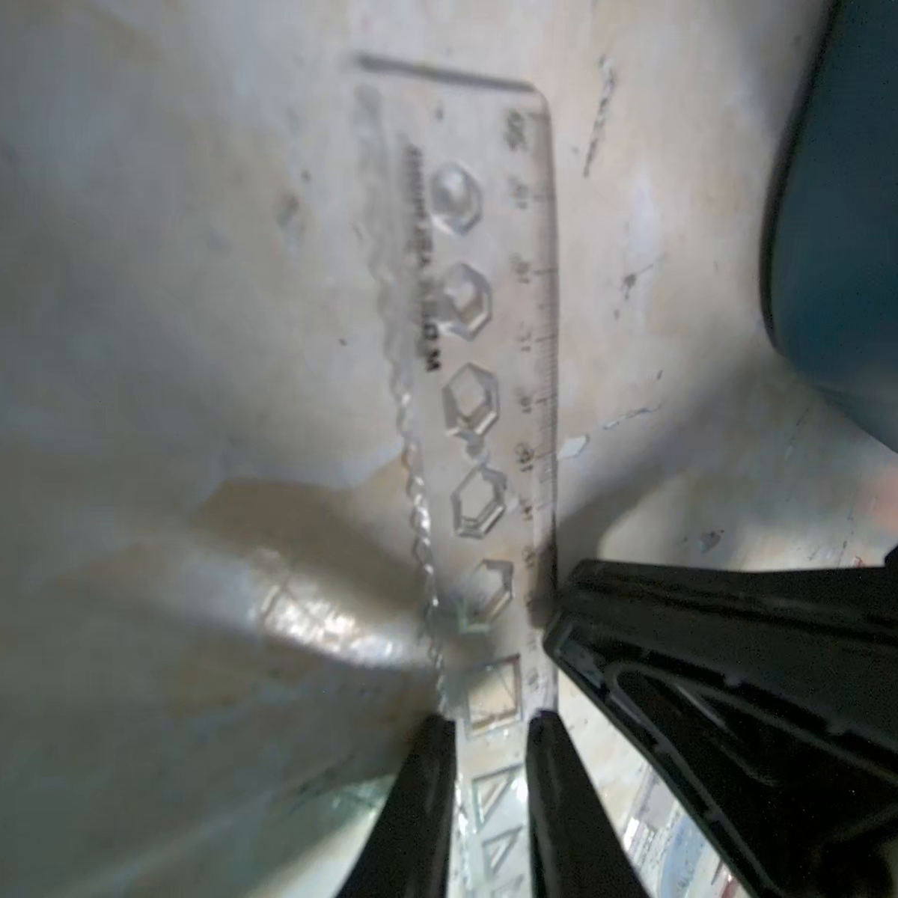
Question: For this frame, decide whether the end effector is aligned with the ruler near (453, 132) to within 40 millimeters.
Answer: no

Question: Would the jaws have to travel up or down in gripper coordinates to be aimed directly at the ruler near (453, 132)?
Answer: up

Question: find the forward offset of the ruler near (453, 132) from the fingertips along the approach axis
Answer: 0.7 centimeters

